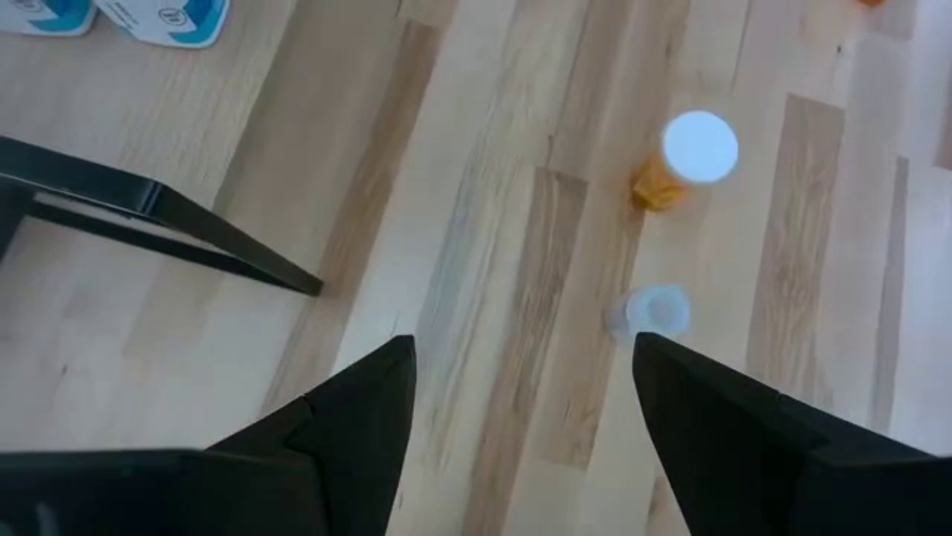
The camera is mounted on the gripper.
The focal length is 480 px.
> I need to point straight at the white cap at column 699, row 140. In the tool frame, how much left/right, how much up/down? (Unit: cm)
11.8 centimeters right; 3.2 centimeters up.
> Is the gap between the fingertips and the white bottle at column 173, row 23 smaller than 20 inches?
Yes.
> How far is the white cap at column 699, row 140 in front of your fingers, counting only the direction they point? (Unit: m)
0.196 meters.
